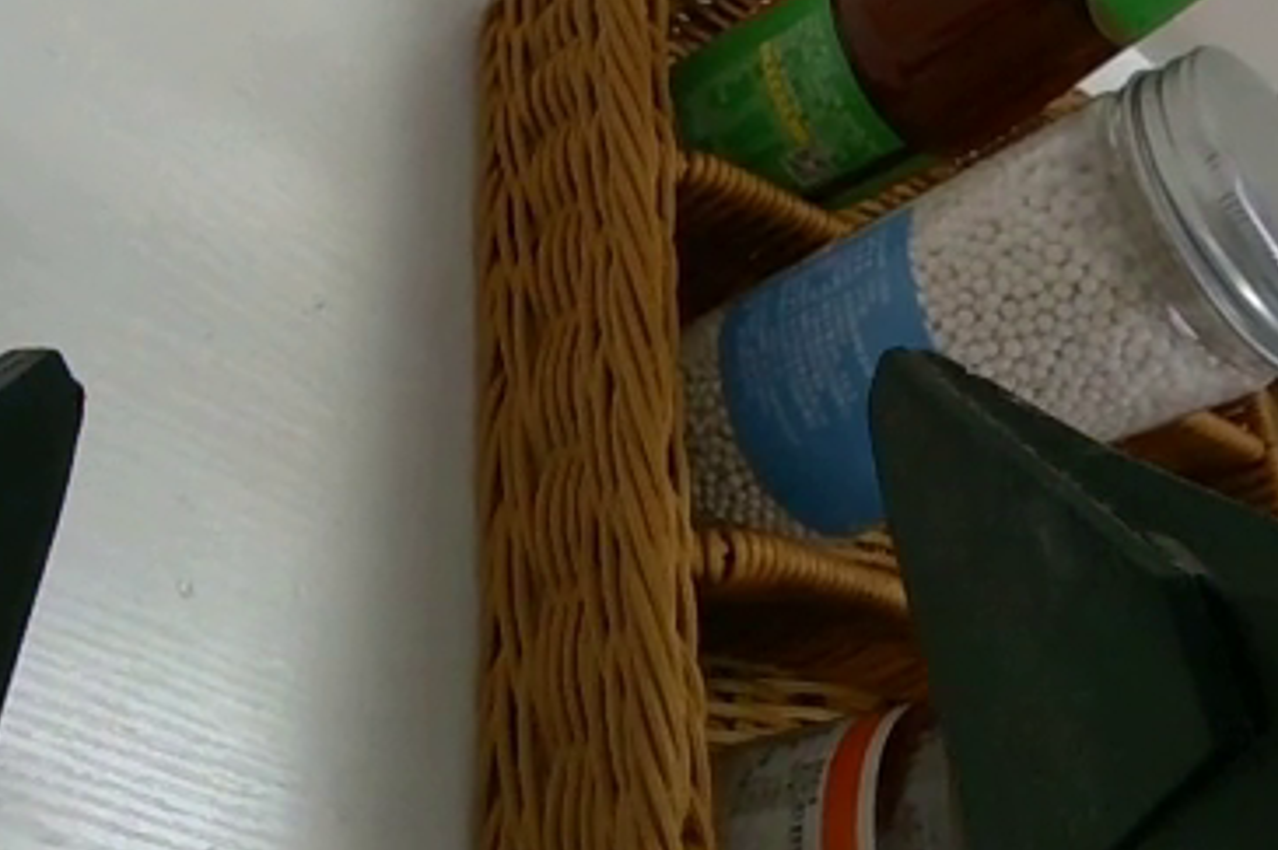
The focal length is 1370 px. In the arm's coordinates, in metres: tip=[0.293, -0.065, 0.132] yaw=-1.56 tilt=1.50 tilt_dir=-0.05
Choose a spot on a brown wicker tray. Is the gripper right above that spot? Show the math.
Brown wicker tray: at (649, 638)
Where the gripper would land: (27, 643)
Error right in the picture ≈ 0.082 m
Error up in the picture ≈ 0.001 m
Picture right, in the arm's axes = (cos(yaw), sin(yaw)) = (cos(-1.56), sin(-1.56)) = (0.011, -1.000)
Picture up, in the arm's axes = (-sin(yaw), cos(yaw)) = (1.000, 0.011)
Move = error right × picture right + error up × picture up = 0.082 × (0.011, -1.000) + 0.001 × (1.000, 0.011) = (0.002, -0.082) m
Goal = tip + move = (0.293, -0.065) + (0.002, -0.082) = (0.295, -0.147) m
Distance to move = √(0.002² + (-0.082)²) = 0.082 m
Lined up (within 0.02 m)? 0.082 ≥ 0.02, so no
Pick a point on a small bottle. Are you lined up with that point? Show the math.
Small bottle: at (982, 8)
Where the gripper would land: (27, 643)
Error right in the picture ≈ 0.122 m
Error up in the picture ≈ 0.120 m
Picture right, in the arm's axes = (cos(yaw), sin(yaw)) = (cos(-1.56), sin(-1.56)) = (0.011, -1.000)
Picture up, in the arm's axes = (-sin(yaw), cos(yaw)) = (1.000, 0.011)
Move = error right × picture right + error up × picture up = 0.122 × (0.011, -1.000) + 0.120 × (1.000, 0.011) = (0.121, -0.121) m
Goal = tip + move = (0.293, -0.065) + (0.121, -0.121) = (0.414, -0.186) m
Distance to move = √(0.121² + (-0.121)²) = 0.171 m
Lined up (within 0.02 m)? 0.171 ≥ 0.02, so no
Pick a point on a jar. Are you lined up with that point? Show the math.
Jar: at (1153, 260)
Where the gripper would land: (27, 643)
Error right in the picture ≈ 0.121 m
Error up in the picture ≈ 0.051 m
Picture right, in the arm's axes = (cos(yaw), sin(yaw)) = (cos(-1.56), sin(-1.56)) = (0.011, -1.000)
Picture up, in the arm's axes = (-sin(yaw), cos(yaw)) = (1.000, 0.011)
Move = error right × picture right + error up × picture up = 0.121 × (0.011, -1.000) + 0.051 × (1.000, 0.011) = (0.052, -0.120) m
Goal = tip + move = (0.293, -0.065) + (0.052, -0.120) = (0.345, -0.185) m
Distance to move = √(0.052² + (-0.120)²) = 0.131 m
Lined up (within 0.02 m)? 0.131 ≥ 0.02, so no
